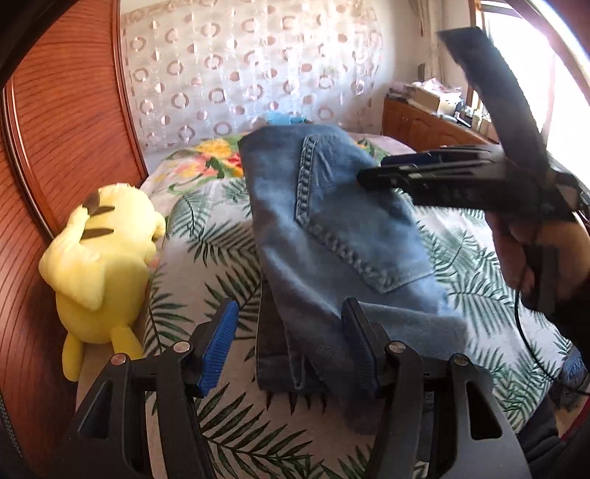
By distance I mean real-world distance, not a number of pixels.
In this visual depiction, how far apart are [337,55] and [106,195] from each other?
196.8 cm

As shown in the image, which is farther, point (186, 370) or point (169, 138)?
point (169, 138)

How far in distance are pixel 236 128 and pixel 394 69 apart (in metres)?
1.606

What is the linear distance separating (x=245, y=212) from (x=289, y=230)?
160mm

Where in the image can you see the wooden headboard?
(66, 122)

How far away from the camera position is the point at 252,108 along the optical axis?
162.8 cm

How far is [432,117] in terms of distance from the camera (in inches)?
50.33

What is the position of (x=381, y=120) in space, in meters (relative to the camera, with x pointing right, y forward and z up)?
(0.890, 1.852, 1.244)

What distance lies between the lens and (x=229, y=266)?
0.225 meters

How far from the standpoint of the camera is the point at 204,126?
5.364ft

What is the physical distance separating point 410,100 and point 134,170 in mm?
2061

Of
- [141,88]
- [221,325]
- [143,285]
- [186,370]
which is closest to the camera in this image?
[186,370]

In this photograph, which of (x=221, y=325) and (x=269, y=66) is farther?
(x=269, y=66)

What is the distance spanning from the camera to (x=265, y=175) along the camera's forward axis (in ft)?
0.551

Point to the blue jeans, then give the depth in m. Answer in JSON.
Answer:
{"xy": [332, 236], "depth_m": 0.146}

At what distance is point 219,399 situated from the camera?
13.3cm

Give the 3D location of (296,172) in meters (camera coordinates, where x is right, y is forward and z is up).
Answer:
(0.005, 0.169, 0.058)

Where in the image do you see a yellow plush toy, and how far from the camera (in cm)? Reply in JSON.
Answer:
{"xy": [100, 265], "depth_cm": 29.7}

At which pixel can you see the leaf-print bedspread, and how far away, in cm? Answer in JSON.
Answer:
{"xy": [207, 258], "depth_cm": 23.3}

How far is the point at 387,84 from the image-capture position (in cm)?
159.7

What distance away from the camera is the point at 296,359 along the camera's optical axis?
139 millimetres
